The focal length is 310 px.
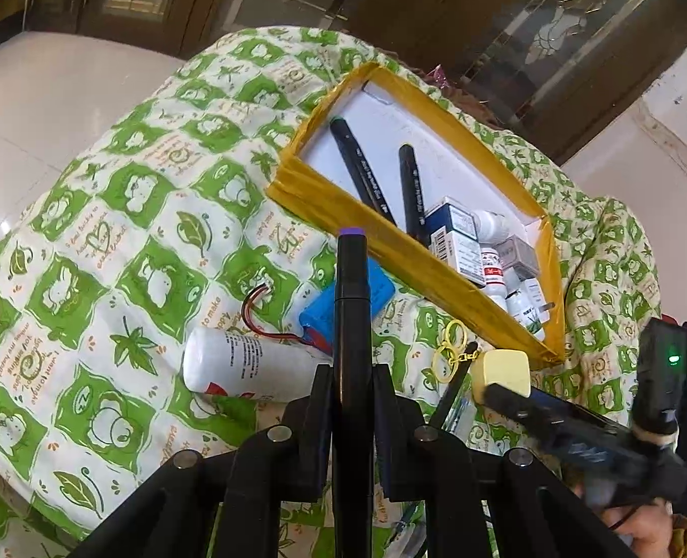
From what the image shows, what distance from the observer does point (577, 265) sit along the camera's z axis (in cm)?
35.8

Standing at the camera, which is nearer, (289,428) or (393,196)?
(289,428)

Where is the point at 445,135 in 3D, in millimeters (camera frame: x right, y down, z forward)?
(123, -177, 338)

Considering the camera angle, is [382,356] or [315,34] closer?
[382,356]

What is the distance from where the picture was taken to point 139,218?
14.2 centimetres

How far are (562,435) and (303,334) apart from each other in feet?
0.520

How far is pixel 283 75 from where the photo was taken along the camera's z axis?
23.0cm

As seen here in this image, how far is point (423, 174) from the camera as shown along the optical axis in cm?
29.9

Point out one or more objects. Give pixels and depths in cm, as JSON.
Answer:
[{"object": "black purple-capped marker", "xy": [349, 346], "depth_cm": 11.1}]

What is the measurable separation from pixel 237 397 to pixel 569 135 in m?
1.359

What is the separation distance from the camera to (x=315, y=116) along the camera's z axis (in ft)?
0.657

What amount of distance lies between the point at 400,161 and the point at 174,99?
0.213 m

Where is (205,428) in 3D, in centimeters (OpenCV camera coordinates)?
(-6.3, 6.7, 12.0)

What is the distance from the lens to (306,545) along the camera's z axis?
11.4 centimetres

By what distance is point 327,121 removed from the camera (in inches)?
9.78

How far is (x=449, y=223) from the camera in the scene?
232mm

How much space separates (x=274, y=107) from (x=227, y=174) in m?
0.109

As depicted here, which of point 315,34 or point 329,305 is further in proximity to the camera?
point 315,34
